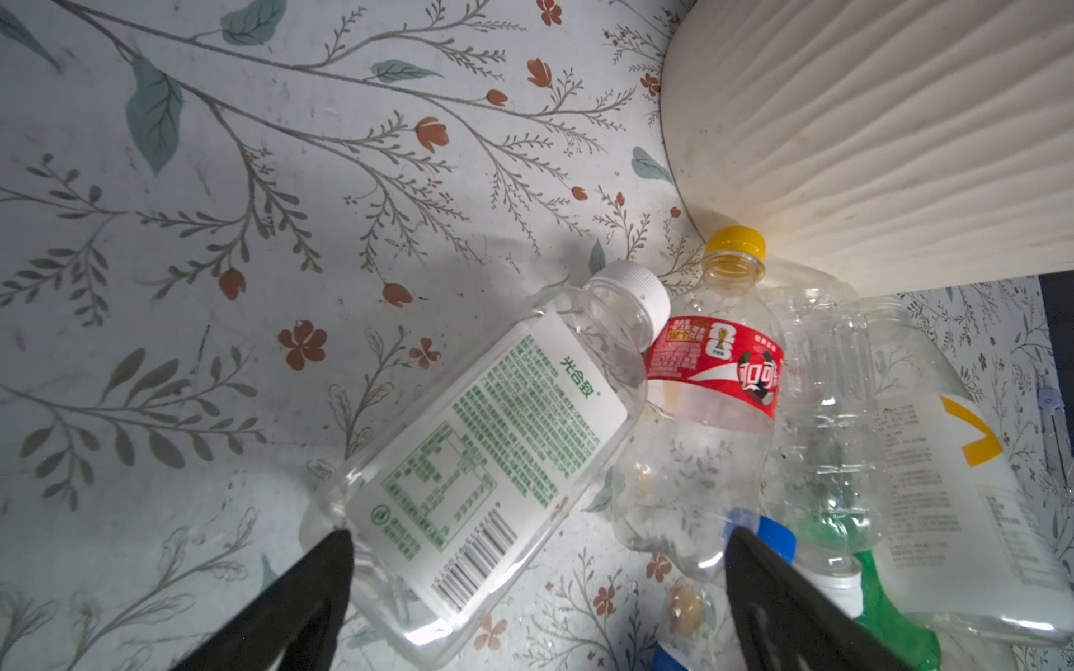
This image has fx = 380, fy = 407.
the white label seen at 479,471 - width (millimeters): 56
